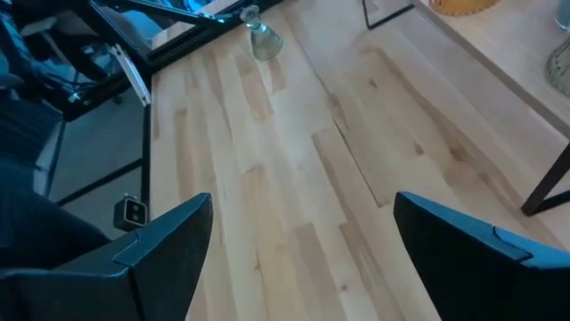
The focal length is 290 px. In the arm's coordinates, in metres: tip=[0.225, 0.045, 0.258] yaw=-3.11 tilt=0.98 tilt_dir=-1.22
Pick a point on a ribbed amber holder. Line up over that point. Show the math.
Ribbed amber holder: at (557, 70)
Spot straight below the gripper: (393, 293)
Error right in the image ≈ 0.160 m
Error up in the image ≈ 0.134 m
Image right, in the arm's axes = (cos(yaw), sin(yaw)) = (cos(-3.11), sin(-3.11)) = (-1.000, -0.032)
Image up, in the arm's axes = (-sin(yaw), cos(yaw)) = (0.032, -1.000)
Move = error right × image right + error up × image up = 0.160 × (-1.000, -0.032) + 0.134 × (0.032, -1.000) = (-0.156, -0.139) m
New position = tip + move = (0.225, 0.045) + (-0.156, -0.139) = (0.069, -0.094) m
Length of the move = √((-0.156)² + (-0.139)²) = 0.209 m
Lined up before the move (within 0.02 m)? 0.209 ≥ 0.02, so no
